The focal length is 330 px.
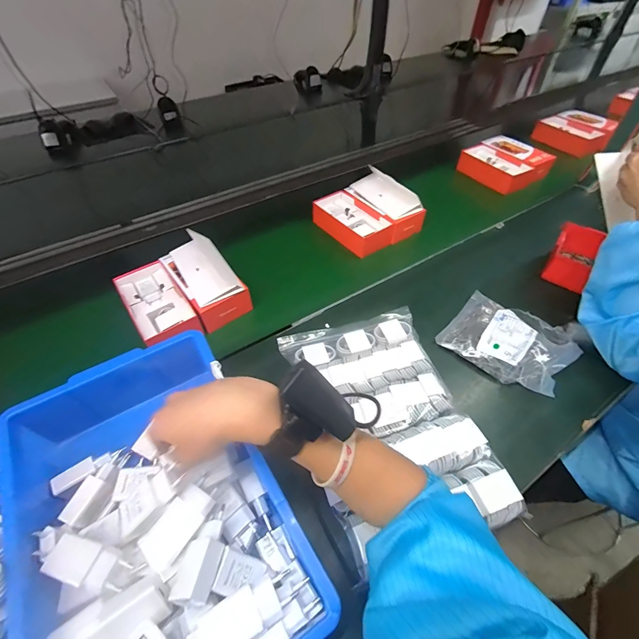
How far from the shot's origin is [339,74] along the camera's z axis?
4.963 feet

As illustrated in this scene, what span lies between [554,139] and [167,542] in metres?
1.36

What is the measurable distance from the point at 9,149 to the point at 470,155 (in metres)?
1.45

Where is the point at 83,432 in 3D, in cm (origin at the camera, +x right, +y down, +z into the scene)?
(-32.8, 15.7, 46.3)

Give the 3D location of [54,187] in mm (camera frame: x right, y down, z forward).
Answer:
(-839, -417, 1052)

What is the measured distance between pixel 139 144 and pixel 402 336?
1098mm

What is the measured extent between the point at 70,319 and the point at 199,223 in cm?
34.2

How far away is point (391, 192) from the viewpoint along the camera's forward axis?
29.14 inches

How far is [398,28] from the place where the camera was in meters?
1.38

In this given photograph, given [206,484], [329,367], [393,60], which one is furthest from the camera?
[393,60]

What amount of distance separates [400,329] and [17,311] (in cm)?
79.2

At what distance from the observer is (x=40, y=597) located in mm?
312

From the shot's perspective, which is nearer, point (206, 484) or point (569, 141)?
point (206, 484)

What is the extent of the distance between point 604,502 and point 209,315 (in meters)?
0.81

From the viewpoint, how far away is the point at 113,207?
4.025 feet

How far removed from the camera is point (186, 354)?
48.1 cm

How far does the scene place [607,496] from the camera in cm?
62.7

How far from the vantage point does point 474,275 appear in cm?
65.5

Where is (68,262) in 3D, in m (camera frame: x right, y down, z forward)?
(-0.543, -0.123, 0.719)

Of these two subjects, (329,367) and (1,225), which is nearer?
(329,367)

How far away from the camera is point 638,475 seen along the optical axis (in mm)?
571

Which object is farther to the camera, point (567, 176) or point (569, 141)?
point (569, 141)

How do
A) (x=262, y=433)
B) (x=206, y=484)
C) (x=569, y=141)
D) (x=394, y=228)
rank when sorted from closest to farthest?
(x=262, y=433)
(x=206, y=484)
(x=394, y=228)
(x=569, y=141)
